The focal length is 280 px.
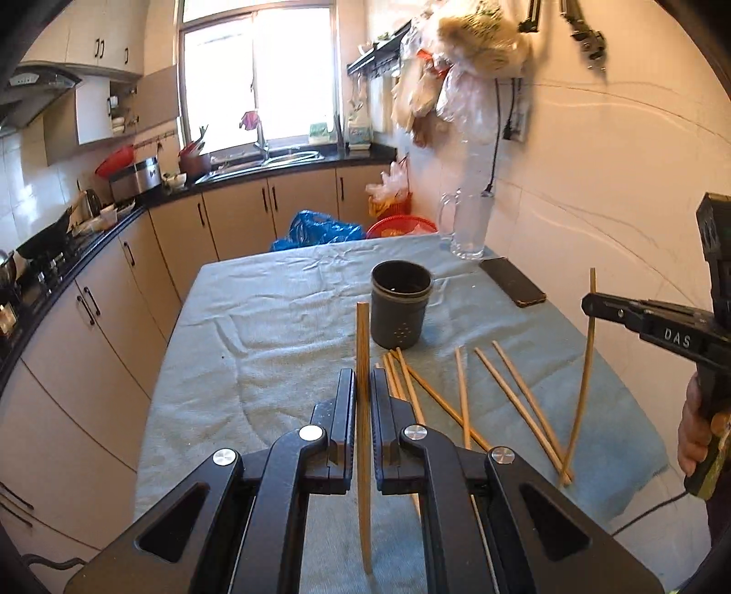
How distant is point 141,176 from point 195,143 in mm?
443

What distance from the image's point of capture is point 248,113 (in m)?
1.314

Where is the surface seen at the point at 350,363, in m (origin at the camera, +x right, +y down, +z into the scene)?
(-0.017, 0.079, 0.372)

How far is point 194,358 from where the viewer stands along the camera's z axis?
0.369m

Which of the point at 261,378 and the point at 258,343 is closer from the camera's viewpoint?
the point at 261,378

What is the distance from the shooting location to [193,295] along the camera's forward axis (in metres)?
0.503

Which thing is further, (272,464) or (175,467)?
(175,467)

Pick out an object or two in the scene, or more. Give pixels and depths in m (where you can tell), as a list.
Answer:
- phone (511, 281): 0.518 m
- cloth-covered table (273, 320): 0.445 m
- glass mug (470, 224)
- dark cylindrical utensil holder (401, 307): 0.342 m

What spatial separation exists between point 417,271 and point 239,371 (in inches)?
11.18

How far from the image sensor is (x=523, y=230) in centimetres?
66.4

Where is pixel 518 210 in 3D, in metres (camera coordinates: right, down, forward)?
(0.432, -0.261, 0.662)

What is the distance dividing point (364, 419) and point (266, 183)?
1477 mm

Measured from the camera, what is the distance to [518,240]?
2.283 ft

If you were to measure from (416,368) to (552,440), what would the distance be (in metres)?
0.208

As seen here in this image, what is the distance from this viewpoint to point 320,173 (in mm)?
1370

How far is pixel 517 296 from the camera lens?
478 millimetres

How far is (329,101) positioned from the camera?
163.4 cm

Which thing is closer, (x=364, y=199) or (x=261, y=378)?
(x=261, y=378)
